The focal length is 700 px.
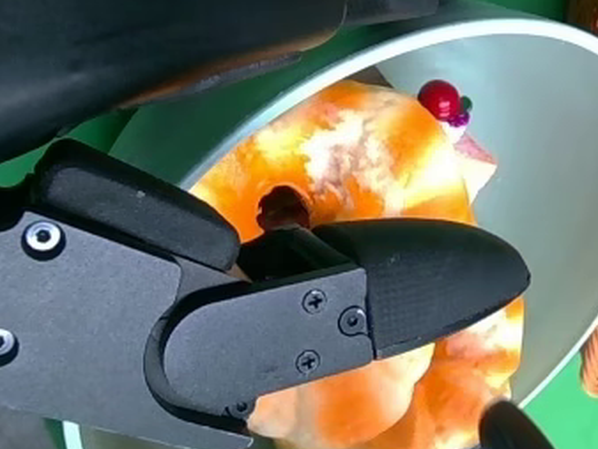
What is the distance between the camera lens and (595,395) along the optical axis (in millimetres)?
328

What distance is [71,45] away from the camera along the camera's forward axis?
7.5 cm

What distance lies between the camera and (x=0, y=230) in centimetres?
9.6

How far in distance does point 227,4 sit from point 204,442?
75 millimetres

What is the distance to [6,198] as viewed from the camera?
0.102 meters

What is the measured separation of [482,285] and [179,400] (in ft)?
0.218

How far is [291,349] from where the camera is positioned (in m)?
0.124

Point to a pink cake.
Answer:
(452,110)

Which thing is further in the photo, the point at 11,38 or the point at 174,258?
the point at 174,258

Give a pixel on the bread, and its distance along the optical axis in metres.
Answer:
[352, 159], 0.188 metres

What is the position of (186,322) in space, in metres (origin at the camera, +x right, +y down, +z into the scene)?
(-0.018, 0.015, 0.112)

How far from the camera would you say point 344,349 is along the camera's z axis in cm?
12.9

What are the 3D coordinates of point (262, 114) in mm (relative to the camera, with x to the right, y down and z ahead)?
(-7, -24, 149)

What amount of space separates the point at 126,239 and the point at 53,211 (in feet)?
0.037

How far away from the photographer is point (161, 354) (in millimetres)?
113

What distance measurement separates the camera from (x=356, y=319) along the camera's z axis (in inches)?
5.03

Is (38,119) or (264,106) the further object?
(264,106)

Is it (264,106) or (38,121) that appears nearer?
(38,121)
